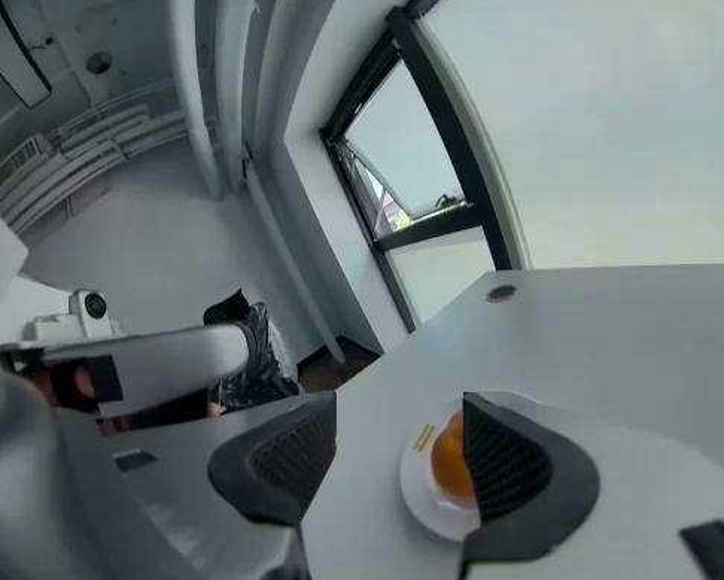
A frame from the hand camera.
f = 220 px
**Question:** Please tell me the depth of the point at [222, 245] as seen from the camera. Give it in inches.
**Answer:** 80.9 inches

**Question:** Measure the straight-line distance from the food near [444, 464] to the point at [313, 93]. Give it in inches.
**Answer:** 56.7 inches

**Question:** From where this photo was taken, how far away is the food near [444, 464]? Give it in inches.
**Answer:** 5.4 inches

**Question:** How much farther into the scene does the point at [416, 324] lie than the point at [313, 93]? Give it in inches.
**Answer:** 28.2 inches

